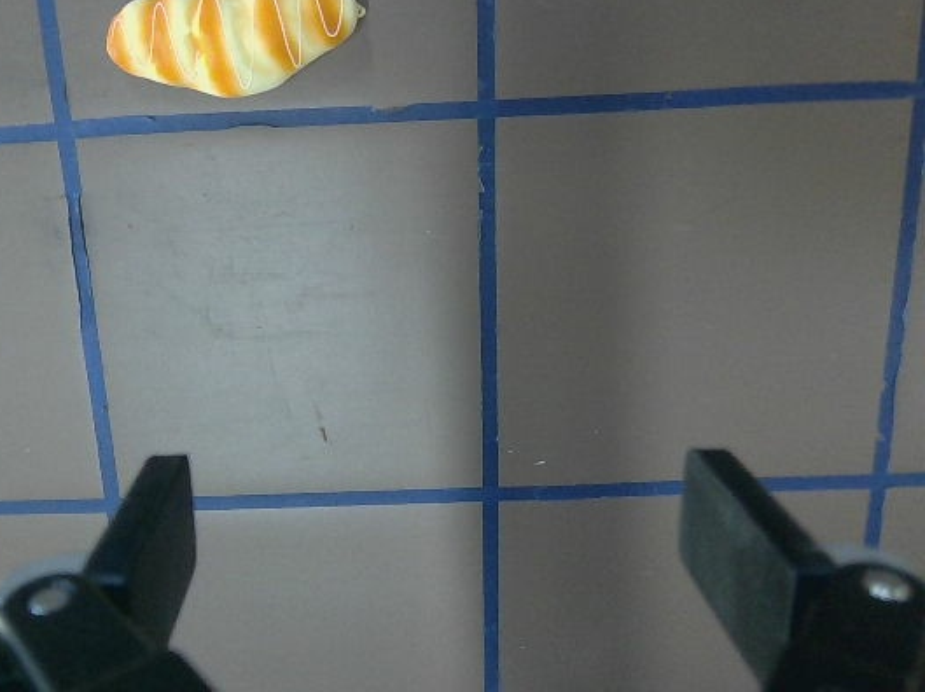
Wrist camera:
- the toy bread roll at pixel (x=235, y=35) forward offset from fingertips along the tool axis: 10.8 in
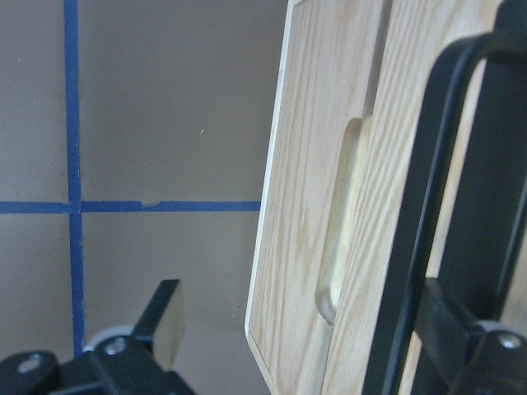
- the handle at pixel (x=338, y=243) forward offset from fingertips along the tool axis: 3.8 in
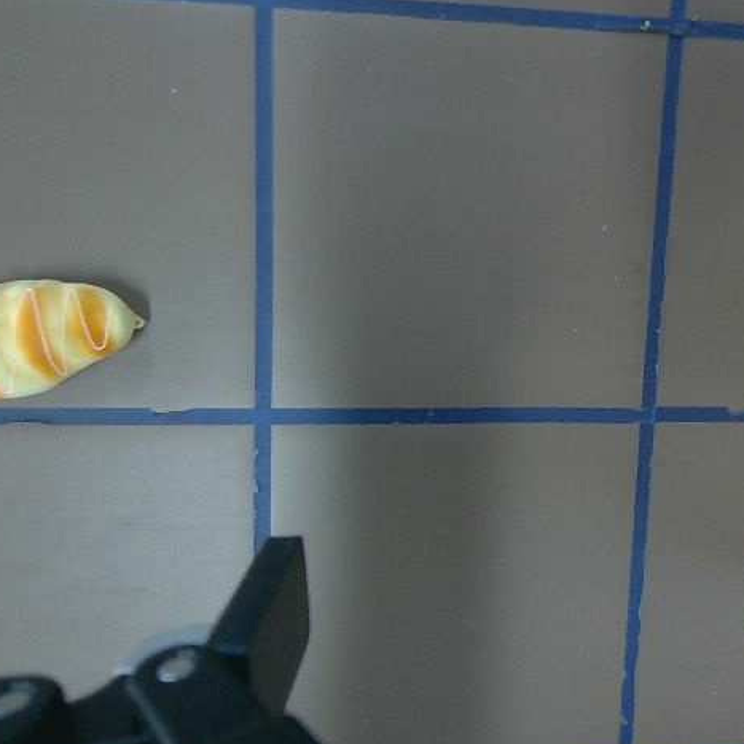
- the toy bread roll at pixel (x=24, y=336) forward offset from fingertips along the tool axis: 8.8 in
